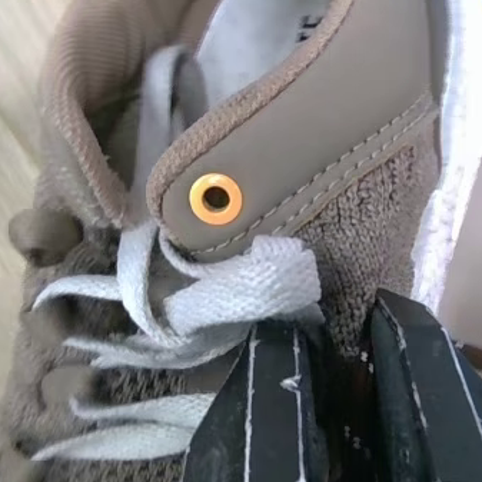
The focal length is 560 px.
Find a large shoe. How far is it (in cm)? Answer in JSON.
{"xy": [230, 186], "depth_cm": 8.1}
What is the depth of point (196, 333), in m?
0.09
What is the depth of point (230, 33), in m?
0.12
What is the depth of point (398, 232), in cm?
9.6
